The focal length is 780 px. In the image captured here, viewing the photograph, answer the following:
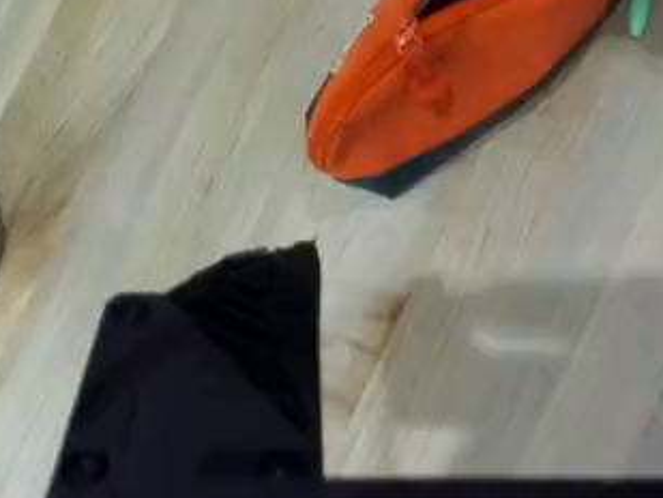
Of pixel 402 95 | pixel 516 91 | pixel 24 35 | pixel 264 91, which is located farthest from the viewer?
pixel 24 35

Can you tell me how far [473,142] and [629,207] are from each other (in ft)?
0.300

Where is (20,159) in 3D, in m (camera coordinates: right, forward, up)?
(-0.216, 0.537, 0.062)

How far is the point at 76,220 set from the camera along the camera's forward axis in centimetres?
51.7

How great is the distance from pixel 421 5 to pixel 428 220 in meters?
0.127

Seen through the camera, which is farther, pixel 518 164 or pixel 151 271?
pixel 151 271

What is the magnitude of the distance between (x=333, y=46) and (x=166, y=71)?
0.382 feet

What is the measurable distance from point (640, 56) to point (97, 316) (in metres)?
0.360

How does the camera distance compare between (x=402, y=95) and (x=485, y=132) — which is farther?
(x=485, y=132)

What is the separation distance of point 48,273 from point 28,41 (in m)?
0.170

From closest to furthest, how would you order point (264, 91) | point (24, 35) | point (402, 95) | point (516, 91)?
point (402, 95) < point (516, 91) < point (264, 91) < point (24, 35)

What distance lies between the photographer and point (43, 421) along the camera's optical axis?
502mm

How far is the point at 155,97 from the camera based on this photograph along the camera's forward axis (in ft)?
1.679

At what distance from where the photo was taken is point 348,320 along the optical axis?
1.488 feet

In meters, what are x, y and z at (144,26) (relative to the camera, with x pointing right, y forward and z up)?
(-0.127, 0.522, 0.151)

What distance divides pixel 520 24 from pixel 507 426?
20.8 centimetres

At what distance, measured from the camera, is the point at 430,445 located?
0.431 metres

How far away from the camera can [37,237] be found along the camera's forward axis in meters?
0.524

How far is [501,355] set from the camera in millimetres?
427

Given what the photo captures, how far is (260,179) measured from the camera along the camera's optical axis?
482 millimetres

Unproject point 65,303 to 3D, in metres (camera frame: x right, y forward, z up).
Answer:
(-0.173, 0.510, -0.035)

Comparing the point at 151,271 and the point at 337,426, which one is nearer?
the point at 337,426

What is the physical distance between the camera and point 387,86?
380 millimetres
